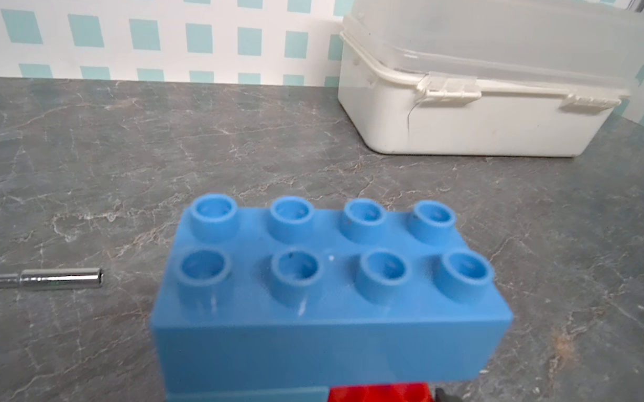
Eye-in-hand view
1. Compare the depth of the spot at 608,79 and the spot at 409,58. Which is farther?
[1] the spot at 409,58 [2] the spot at 608,79
2
2. Is the camera more than 20 cm away from the spot at 133,128?
[1] No [2] Yes
2
3. Camera distance of the spot at 613,53?
[1] 106.0 cm [2] 32.9 cm [3] 48.6 cm [4] 71.8 cm
2
4. Work out how far the spot at 225,368 is from the camera's viewpoint.
[1] 3.5 cm [2] 11.0 cm [3] 6.2 cm [4] 2.0 cm
3
5. Is the spot at 566,79 set back farther from the camera than the spot at 284,183?
[1] Yes [2] No
1
6. How far is the spot at 613,53 from the spot at 133,128?
[1] 30.3 cm [2] 42.8 cm
2
